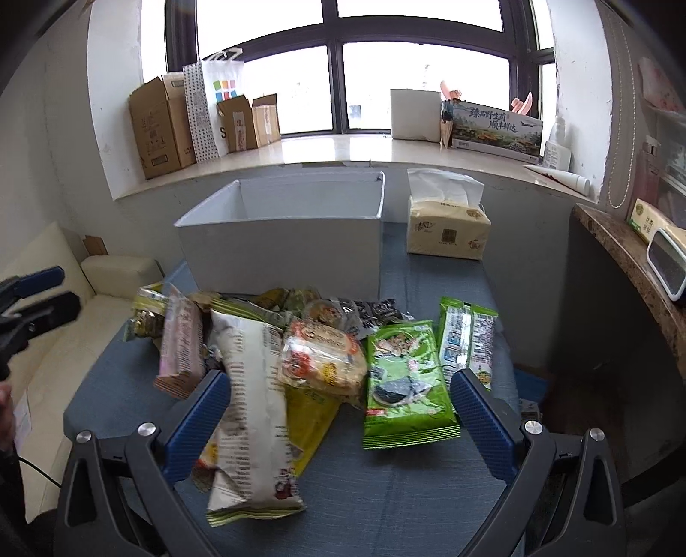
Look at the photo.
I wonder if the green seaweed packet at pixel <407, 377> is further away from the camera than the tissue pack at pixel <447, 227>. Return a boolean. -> false
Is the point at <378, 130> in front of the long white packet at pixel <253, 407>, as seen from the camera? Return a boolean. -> false
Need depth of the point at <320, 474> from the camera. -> 18.8cm
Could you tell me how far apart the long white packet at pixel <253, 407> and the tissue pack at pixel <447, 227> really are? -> 36.5cm
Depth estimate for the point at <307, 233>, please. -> 29.2cm
